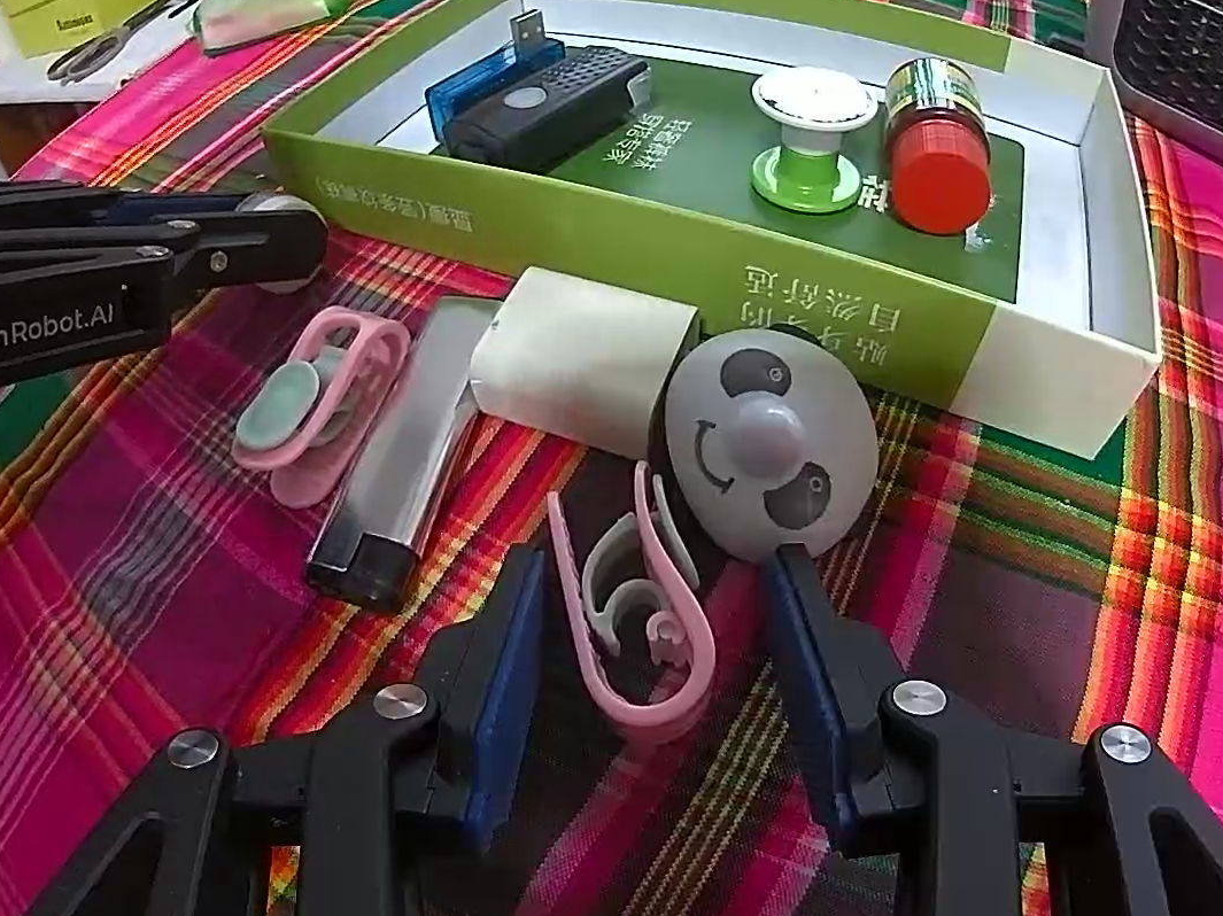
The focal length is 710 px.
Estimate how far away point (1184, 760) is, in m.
0.09
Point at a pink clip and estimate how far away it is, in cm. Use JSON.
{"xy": [642, 629], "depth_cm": 11.9}
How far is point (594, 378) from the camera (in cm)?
13.4
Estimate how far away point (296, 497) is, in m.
0.14
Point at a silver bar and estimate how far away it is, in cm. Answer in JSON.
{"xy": [402, 467], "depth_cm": 13.4}
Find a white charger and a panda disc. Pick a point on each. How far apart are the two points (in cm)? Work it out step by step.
White charger: pixel (580, 365), depth ~ 13.6 cm
Panda disc: pixel (769, 445), depth ~ 12.0 cm
Offset in the image plane ~ 3.7 cm
Depth offset = 13.6 - 12.0 = 1.6 cm
Distance = sqrt(offset in the image plane**2 + depth offset**2) = sqrt(3.7**2 + 1.6**2) = 4.0 cm
